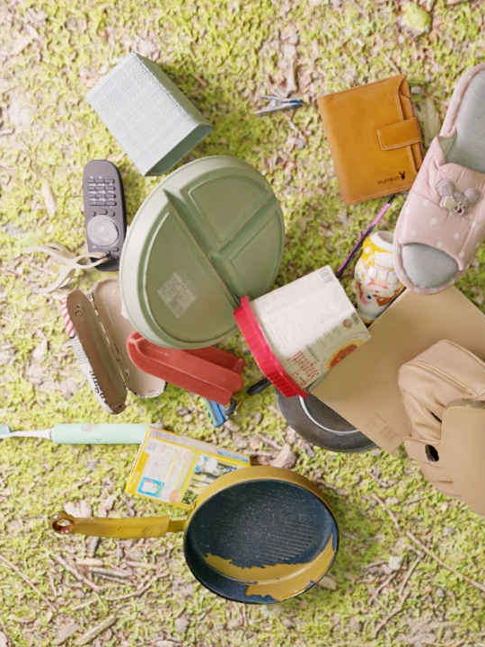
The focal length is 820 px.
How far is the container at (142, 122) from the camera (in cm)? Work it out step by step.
Opposite edges: (107, 72), (183, 156)
Real size ≈ 13.0 cm
Size in pixels = √((183 - 107)² + (156 - 72)²) = 113 px
Depth = focal length · real size / size in pixels = 820 · 13.0 / 113 = 94.3 cm
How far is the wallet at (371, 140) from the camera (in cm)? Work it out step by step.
Opposite edges: (363, 85), (392, 194)
Real size ≈ 13.3 cm
Size in pixels = √((392 - 363)² + (194 - 85)²) = 113 px
Depth = focal length · real size / size in pixels = 820 · 13.3 / 113 = 96.5 cm
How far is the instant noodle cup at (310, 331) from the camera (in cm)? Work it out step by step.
Opposite edges: (243, 296), (303, 397)
Real size ≈ 13.5 cm
Size in pixels = √((303 - 243)² + (397 - 296)²) = 117 px
Depth = focal length · real size / size in pixels = 820 · 13.5 / 117 = 94.6 cm
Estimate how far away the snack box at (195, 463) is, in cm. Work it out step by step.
Opposite edges: (145, 434), (250, 465)
Real size ≈ 14.0 cm
Size in pixels = √((250 - 145)² + (465 - 434)²) = 109 px
Depth = focal length · real size / size in pixels = 820 · 14.0 / 109 = 105.3 cm
